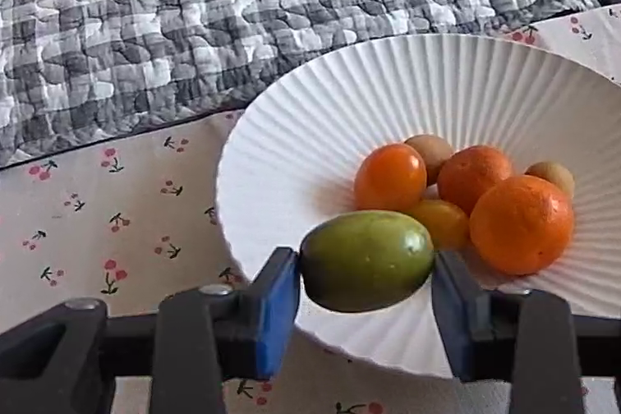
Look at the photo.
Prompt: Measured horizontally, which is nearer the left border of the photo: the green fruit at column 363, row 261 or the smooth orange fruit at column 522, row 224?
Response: the green fruit

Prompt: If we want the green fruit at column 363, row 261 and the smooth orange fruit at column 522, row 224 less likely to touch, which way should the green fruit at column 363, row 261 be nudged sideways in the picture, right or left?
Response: left

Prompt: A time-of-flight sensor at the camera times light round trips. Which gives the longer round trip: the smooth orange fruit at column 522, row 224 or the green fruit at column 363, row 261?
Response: the smooth orange fruit

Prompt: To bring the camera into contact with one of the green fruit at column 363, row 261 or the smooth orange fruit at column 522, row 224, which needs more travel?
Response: the smooth orange fruit

